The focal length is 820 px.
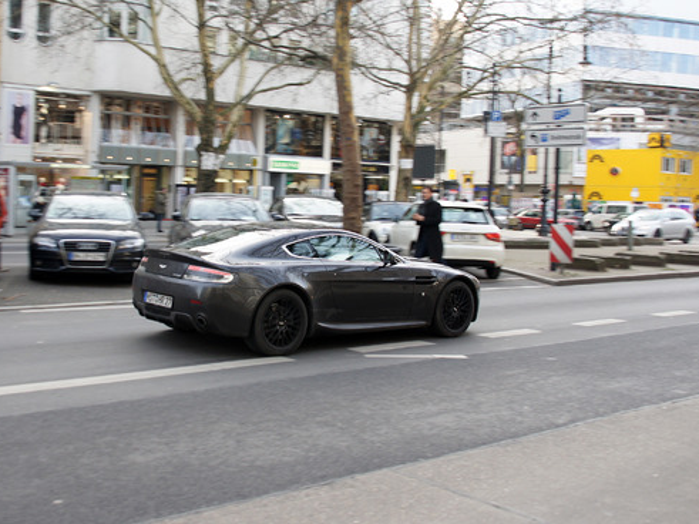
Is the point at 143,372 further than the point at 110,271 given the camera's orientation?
No

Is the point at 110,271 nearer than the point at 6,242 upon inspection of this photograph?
Yes

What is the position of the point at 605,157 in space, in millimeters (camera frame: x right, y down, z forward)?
(20864, -8530, 68074)

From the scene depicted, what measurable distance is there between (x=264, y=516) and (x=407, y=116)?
2908 cm

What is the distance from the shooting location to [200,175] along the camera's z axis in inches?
1146

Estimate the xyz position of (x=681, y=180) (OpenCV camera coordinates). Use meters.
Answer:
(26.86, -6.64, 67.92)

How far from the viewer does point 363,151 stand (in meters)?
50.8

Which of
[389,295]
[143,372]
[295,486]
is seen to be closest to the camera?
[295,486]

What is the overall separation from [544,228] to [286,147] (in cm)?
1548

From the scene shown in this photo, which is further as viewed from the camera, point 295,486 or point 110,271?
point 110,271

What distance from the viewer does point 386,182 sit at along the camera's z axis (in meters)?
52.3

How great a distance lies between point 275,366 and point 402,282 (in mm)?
2185

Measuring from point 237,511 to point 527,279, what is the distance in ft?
49.7

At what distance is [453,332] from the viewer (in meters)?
10.0

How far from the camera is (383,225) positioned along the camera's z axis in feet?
71.6

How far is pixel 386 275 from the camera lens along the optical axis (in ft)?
30.2

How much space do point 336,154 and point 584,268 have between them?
103 feet

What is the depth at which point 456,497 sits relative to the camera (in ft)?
14.8

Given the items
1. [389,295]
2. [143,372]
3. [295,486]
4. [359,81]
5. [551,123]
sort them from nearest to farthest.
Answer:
[295,486], [143,372], [389,295], [551,123], [359,81]

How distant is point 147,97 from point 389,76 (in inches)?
651

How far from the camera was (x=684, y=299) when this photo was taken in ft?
51.9

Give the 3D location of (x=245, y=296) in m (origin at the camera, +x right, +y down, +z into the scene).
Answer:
(-1.00, 0.33, 7.87)

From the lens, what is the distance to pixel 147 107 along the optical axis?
41.8 m
